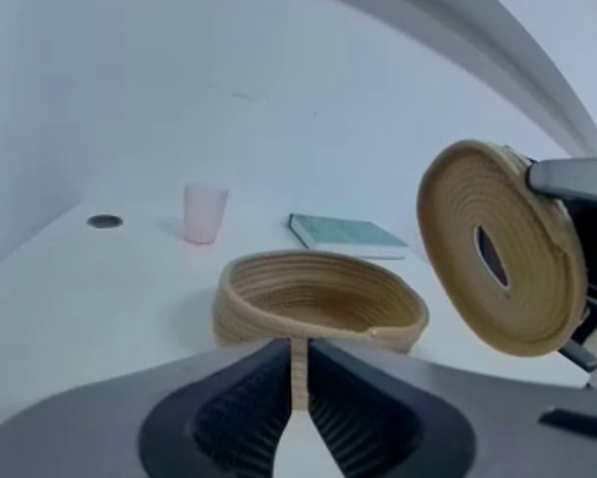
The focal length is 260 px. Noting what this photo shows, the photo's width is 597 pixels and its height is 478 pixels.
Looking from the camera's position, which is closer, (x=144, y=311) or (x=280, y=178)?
(x=144, y=311)

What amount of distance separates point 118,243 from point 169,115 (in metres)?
0.279

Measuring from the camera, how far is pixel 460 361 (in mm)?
298

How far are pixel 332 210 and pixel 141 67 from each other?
1.818ft

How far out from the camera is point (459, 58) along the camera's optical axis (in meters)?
0.619

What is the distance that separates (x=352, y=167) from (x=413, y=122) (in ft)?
0.757

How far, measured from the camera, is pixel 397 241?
0.625 metres

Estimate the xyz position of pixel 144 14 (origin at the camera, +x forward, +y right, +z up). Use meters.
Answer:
(0.369, -0.311, 0.438)

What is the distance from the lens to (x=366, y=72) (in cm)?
55.9

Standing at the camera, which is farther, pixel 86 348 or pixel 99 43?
pixel 99 43

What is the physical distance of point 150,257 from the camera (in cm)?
37.8

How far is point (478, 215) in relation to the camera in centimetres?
23.2

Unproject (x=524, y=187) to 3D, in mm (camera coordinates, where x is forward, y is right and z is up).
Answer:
(168, 177, 35)

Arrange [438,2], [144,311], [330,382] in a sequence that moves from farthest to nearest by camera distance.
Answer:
[438,2] > [144,311] > [330,382]

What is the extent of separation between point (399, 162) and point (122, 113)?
696 mm

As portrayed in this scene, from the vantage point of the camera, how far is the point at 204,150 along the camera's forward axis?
20.68 inches

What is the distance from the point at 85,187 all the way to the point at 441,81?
3.164 feet

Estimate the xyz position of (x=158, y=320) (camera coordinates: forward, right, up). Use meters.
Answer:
(0.269, -0.152, -0.093)

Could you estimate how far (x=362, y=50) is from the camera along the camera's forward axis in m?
0.533

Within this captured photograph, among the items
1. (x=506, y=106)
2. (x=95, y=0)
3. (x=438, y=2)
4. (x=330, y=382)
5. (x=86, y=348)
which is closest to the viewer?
(x=330, y=382)

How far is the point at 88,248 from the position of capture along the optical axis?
34.6 cm

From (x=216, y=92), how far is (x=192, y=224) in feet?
0.928

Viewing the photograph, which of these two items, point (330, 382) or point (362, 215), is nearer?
point (330, 382)
